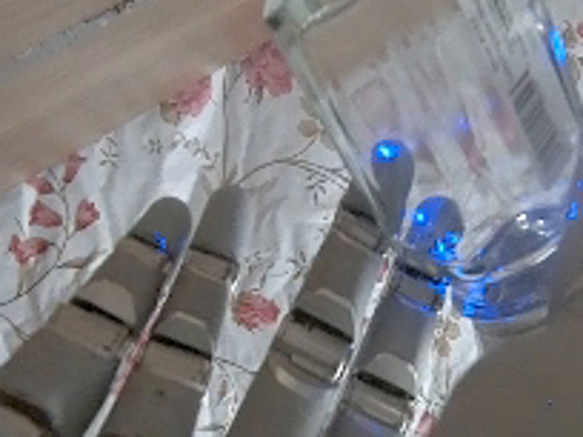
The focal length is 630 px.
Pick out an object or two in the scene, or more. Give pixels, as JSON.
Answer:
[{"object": "salt shaker", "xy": [438, 47]}]

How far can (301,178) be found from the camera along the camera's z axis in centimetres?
62.0

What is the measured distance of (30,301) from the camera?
537mm

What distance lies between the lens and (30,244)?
1.776 feet

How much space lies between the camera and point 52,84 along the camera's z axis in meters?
0.36

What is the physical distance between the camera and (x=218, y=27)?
0.47m

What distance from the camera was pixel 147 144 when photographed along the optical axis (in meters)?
0.58
